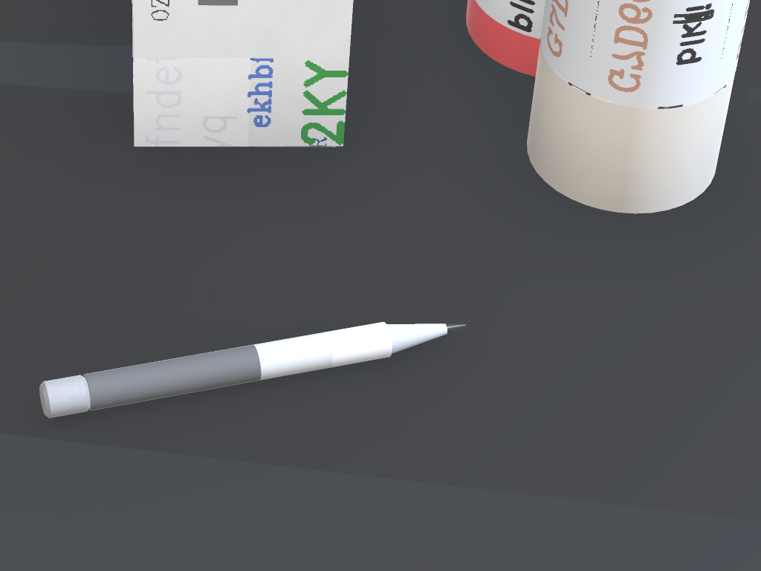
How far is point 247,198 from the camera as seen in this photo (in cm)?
72.3

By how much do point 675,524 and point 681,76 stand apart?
141mm

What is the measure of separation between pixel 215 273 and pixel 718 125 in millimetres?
160

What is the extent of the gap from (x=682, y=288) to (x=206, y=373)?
14.9 centimetres

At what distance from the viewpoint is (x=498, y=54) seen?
0.783 metres

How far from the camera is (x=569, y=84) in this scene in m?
0.709

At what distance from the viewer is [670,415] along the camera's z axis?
66.3cm

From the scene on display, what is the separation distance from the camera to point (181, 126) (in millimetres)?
733

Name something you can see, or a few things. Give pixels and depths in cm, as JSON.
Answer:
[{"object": "pen", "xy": [232, 366], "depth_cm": 65.4}]

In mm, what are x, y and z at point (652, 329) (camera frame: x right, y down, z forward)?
(79, 13, 689)

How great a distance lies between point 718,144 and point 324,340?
15.1 centimetres

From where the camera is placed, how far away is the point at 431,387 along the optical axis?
0.665 metres

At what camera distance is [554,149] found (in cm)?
72.8

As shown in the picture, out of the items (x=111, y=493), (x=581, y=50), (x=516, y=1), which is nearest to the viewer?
(x=111, y=493)

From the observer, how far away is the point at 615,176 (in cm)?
72.1

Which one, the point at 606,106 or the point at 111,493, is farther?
the point at 606,106

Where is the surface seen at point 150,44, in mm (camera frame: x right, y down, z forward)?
(-69, -72, 712)

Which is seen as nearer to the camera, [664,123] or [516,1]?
[664,123]
